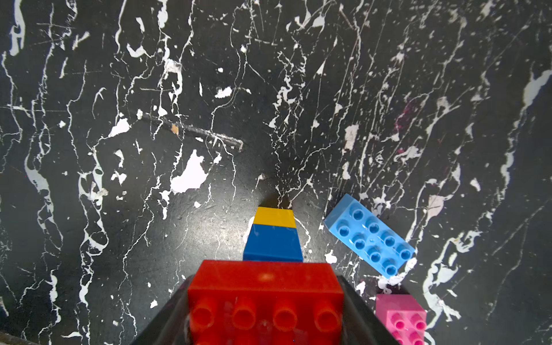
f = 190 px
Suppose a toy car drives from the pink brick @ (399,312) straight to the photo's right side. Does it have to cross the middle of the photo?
No

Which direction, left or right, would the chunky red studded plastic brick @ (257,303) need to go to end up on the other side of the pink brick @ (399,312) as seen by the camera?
Right

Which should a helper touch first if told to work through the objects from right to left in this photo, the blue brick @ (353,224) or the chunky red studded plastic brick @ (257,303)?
The blue brick

